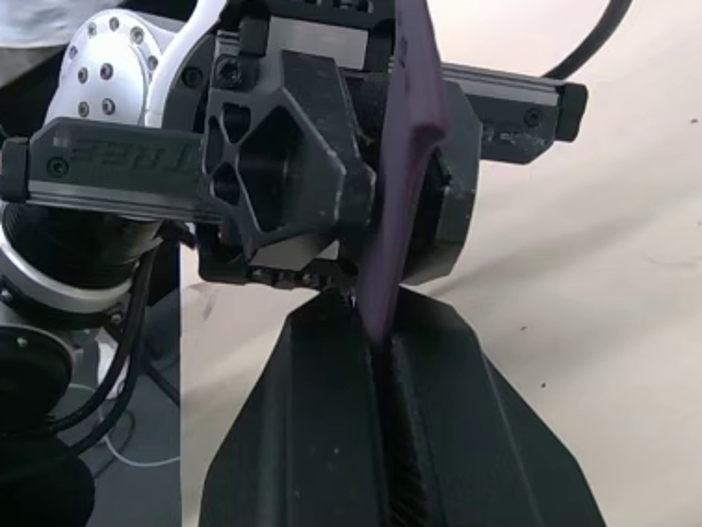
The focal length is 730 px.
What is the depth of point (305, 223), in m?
0.090
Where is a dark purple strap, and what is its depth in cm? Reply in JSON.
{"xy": [407, 143], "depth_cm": 7.2}
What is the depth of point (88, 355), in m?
0.358
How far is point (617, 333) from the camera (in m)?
0.261
